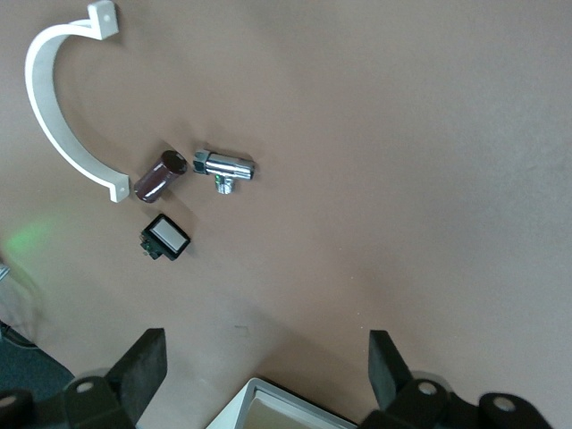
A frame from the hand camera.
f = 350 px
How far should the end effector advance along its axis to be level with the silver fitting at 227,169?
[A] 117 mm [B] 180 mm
B
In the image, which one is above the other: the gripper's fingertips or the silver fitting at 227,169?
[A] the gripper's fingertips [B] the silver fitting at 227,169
B
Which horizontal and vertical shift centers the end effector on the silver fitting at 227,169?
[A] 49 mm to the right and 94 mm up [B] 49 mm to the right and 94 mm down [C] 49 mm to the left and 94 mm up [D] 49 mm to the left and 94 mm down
C
